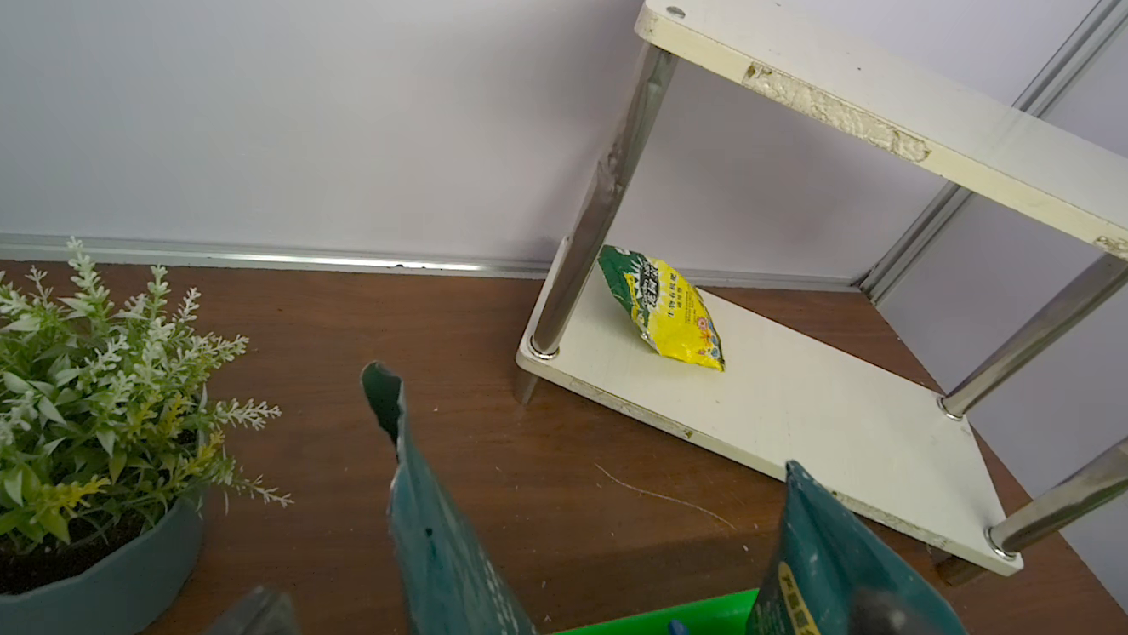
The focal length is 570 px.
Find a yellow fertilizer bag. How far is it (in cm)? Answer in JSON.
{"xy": [666, 309], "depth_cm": 54.9}
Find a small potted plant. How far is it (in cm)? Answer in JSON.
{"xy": [25, 497], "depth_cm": 22.7}
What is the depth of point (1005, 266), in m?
0.747
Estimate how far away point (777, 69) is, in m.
0.344
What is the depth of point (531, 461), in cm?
50.2
